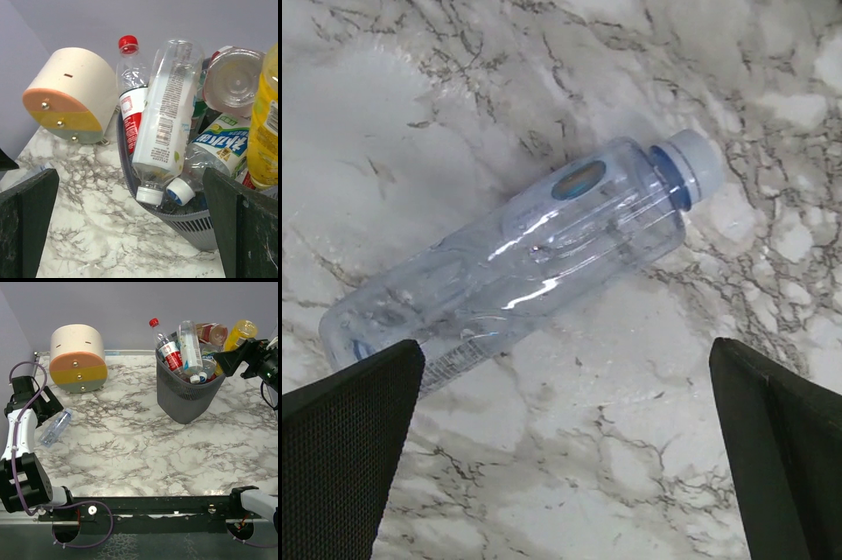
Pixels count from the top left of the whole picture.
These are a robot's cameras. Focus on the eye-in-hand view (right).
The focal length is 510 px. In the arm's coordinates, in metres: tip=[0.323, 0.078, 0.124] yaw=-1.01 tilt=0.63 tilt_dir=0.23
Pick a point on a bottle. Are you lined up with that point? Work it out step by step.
Bottle: pixel (523, 263)
Where the gripper would land if lowered straight down: (533, 283)
Offset right in the image ≈ -0.004 m
Offset up in the image ≈ 0.008 m
Image right, in the arm's axes = (cos(yaw), sin(yaw)) = (cos(-1.01), sin(-1.01)) = (0.532, -0.847)
Image up, in the arm's axes = (-sin(yaw), cos(yaw)) = (0.847, 0.532)
Move = offset right * image right + offset up * image up = -0.004 * (0.532, -0.847) + 0.008 * (0.847, 0.532) = (0.005, 0.008) m
New position = tip + move = (0.323, 0.078) + (0.005, 0.008) = (0.328, 0.086) m
Distance to move = sqrt(0.005^2 + 0.008^2) = 0.009 m
Lined up (within 0.02 m)? 0.009 < 0.02, so yes
